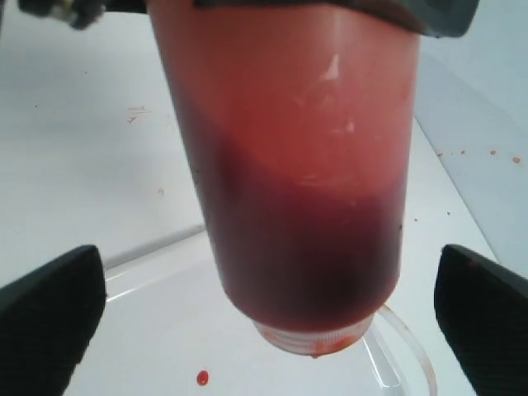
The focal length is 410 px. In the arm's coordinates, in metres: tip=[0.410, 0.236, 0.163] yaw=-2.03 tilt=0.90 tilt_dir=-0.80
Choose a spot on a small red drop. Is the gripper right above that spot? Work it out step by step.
Small red drop: pixel (202, 379)
Spot straight below the gripper: (268, 295)
Gap right in the image ≈ 0.039 m, after correcting for the viewing angle (in raw pixels, the point is left of the landing spot)
Gap up in the image ≈ -0.018 m
Image right, in the arm's axes = (cos(yaw), sin(yaw)) = (cos(-2.03), sin(-2.03)) = (-0.443, -0.896)
Image up, in the arm's axes = (-sin(yaw), cos(yaw)) = (0.896, -0.443)
Move = gap right * image right + gap up * image up = 0.039 * (-0.443, -0.896) + (-0.018) * (0.896, -0.443) = (-0.033, -0.027) m
Target = tip + move = (0.410, 0.236) + (-0.033, -0.027) = (0.377, 0.209) m
Distance to move = sqrt((-0.033)^2 + (-0.027)^2) = 0.043 m
Lined up (within 0.02 m)? 0.043 >= 0.02, so no
